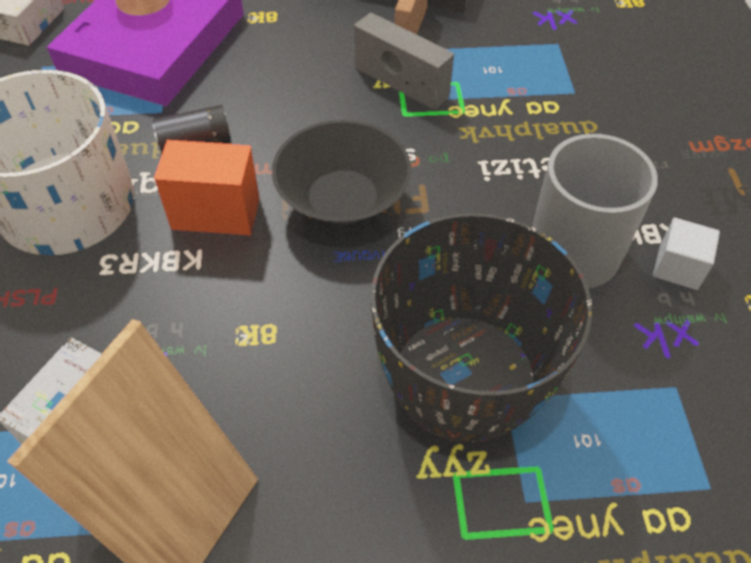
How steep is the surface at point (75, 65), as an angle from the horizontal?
90 deg
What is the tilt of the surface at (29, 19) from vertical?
0 deg
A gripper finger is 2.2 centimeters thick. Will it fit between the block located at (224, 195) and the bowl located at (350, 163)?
no
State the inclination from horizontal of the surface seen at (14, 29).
90 deg
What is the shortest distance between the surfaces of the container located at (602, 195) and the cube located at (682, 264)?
2.5 centimeters
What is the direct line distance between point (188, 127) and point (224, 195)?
10.4 centimeters
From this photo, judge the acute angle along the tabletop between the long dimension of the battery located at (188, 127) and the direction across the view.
19 deg
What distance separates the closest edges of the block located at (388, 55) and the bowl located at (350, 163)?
8.3 centimeters
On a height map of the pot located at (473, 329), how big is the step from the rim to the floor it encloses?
9.9 centimeters
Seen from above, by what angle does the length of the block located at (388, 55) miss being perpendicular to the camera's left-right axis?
51 deg
